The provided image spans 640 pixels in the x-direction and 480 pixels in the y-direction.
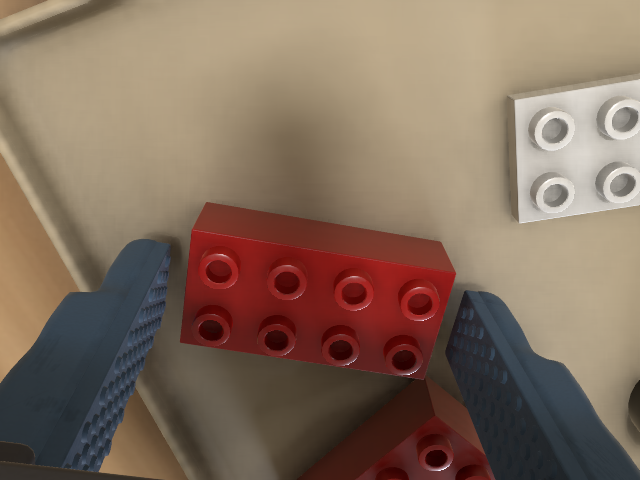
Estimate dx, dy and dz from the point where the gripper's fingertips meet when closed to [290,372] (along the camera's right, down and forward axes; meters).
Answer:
(-0.007, 0.024, 0.024)

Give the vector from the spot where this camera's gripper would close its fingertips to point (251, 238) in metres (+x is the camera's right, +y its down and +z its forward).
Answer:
(-0.015, -0.016, -0.014)

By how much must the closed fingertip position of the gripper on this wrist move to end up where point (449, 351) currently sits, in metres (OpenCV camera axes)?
(0.035, 0.013, 0.002)

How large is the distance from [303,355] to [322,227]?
33mm

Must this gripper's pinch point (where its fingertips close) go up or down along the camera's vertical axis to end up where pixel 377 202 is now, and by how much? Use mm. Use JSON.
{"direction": "up", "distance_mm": 25}

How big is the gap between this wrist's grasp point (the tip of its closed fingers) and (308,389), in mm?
40

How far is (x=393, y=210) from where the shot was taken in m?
0.16

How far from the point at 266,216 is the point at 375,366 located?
0.05 meters

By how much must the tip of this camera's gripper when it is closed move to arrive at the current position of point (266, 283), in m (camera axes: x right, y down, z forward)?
(-0.012, -0.005, -0.010)

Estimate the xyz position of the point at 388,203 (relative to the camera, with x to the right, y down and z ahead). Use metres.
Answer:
(0.018, -0.010, 0.155)

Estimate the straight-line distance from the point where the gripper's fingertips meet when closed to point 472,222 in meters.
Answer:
0.05

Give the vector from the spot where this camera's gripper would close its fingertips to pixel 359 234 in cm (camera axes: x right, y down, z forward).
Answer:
(1.2, -1.7, 0.1)

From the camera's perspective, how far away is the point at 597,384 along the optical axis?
17.8 centimetres

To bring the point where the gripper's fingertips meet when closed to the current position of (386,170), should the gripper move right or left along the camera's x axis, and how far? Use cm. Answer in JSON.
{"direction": "right", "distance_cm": 1.8}

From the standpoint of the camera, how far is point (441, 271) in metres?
0.14

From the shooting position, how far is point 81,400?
0.291 feet

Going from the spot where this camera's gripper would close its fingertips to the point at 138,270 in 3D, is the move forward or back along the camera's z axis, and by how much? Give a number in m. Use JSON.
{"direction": "back", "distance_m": 0.025}

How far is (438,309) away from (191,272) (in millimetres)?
61

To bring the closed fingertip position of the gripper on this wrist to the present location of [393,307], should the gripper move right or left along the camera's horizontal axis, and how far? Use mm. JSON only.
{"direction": "right", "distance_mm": 19}

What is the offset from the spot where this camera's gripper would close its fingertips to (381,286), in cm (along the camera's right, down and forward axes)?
(1.6, -0.4, -0.9)
